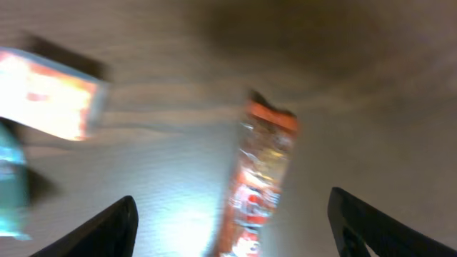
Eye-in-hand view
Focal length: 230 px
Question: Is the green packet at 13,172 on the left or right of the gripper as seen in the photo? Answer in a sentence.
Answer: Relative to my fingers, the green packet at 13,172 is on my left.

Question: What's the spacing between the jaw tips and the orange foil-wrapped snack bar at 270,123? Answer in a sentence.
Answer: Right now, the orange foil-wrapped snack bar at 270,123 is 5.4 inches from the gripper tips.

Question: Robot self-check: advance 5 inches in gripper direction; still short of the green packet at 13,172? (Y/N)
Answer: N

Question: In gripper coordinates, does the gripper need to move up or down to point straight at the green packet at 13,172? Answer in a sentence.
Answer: For pointing at the green packet at 13,172, the required vertical shift in the gripper frame is down.

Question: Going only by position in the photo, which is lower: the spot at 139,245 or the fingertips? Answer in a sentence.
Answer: In the photo, the spot at 139,245 appears lower than the fingertips.

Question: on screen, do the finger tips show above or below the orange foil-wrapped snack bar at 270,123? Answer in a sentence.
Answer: In the 2D image, the finger tips are below the orange foil-wrapped snack bar at 270,123.

